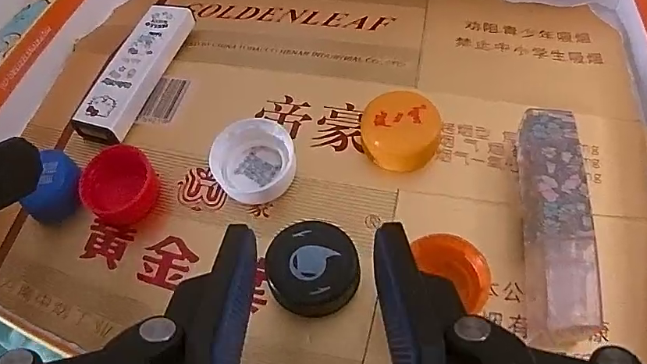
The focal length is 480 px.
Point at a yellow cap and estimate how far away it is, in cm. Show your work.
Location: (399, 126)
Edge pixels: (360, 131), (441, 131)
Apparent span = 441 − 360 = 81 px
Real span ≈ 2.9 cm
Distance = focal length × real span ÷ apparent span = 480 × 2.9 ÷ 81 = 17.2 cm
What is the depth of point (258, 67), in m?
0.22
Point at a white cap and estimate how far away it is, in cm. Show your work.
Location: (252, 162)
Edge pixels: (220, 184), (289, 135)
Apparent span = √((289 − 220)² + (184 − 135)²) = 85 px
Real span ≈ 3.1 cm
Distance = focal length × real span ÷ apparent span = 480 × 3.1 ÷ 85 = 17.5 cm
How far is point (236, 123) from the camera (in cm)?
17.9
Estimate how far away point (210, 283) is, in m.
0.09
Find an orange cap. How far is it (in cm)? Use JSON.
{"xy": [451, 257], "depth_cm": 14.3}
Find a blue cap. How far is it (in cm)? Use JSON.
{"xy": [52, 201], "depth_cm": 16.8}
